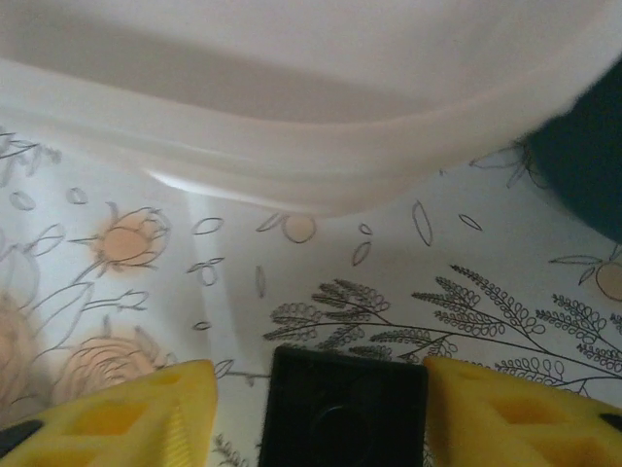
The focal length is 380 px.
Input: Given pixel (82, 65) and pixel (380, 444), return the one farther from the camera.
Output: Of pixel (82, 65) and pixel (380, 444), the one farther from the camera is pixel (82, 65).
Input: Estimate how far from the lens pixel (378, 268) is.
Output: The range from the camera to pixel (378, 268) is 10.5 centimetres.
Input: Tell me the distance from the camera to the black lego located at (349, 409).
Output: Looking through the camera, the black lego located at (349, 409) is about 7.8 centimetres away.
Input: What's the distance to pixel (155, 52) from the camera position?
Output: From the lens, pixel (155, 52) is about 11.8 centimetres away.
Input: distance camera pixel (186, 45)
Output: The range from the camera to pixel (186, 45) is 11.8 centimetres.
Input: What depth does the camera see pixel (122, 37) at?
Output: The image puts pixel (122, 37) at a depth of 11.9 centimetres.
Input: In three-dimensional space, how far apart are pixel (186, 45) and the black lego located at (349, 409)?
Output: distance from pixel (186, 45) to the black lego located at (349, 409) is roughly 11.4 centimetres
